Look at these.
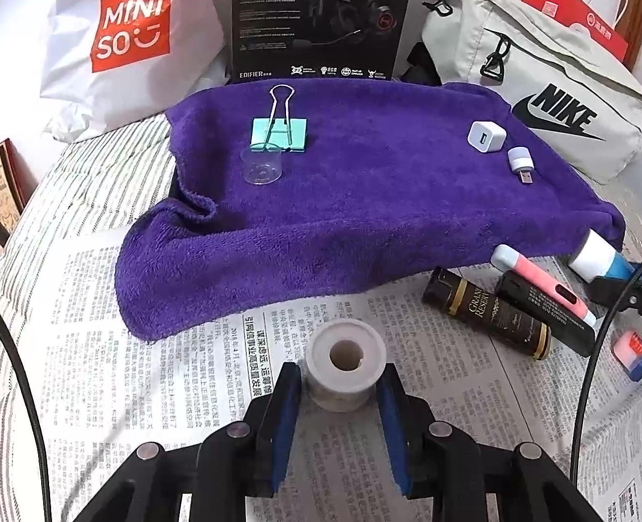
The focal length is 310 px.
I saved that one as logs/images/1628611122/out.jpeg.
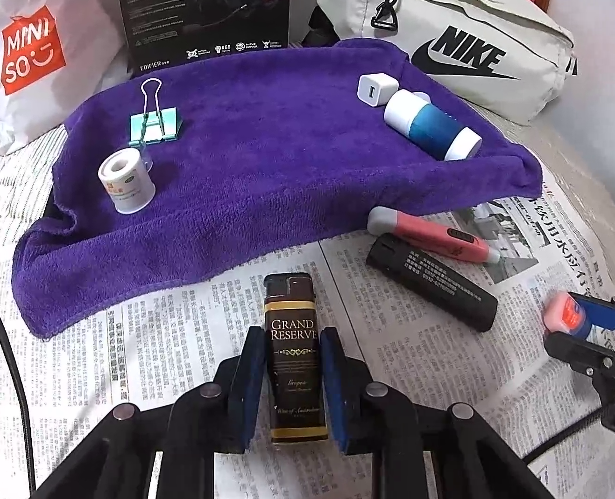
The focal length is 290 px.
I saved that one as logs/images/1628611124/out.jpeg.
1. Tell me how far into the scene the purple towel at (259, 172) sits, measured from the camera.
around 17.8 centimeters
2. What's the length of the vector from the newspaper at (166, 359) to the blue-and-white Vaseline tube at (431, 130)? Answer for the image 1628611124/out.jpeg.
around 22.2 centimeters
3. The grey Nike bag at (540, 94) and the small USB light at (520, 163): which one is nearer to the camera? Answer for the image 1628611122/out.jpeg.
the small USB light
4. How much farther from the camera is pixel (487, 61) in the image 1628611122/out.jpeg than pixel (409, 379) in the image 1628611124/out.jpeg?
14.7 centimeters
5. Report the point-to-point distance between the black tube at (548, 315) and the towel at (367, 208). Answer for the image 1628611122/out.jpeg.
around 12.8 centimeters
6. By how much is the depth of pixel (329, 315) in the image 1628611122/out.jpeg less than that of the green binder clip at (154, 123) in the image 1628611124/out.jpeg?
4.4 centimeters
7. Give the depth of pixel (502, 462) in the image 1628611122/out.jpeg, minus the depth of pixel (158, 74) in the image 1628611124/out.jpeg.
-15.3 centimeters
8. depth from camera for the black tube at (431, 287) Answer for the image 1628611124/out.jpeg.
around 13.4 centimeters
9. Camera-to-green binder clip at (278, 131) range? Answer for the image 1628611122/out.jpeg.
around 21.8 centimeters
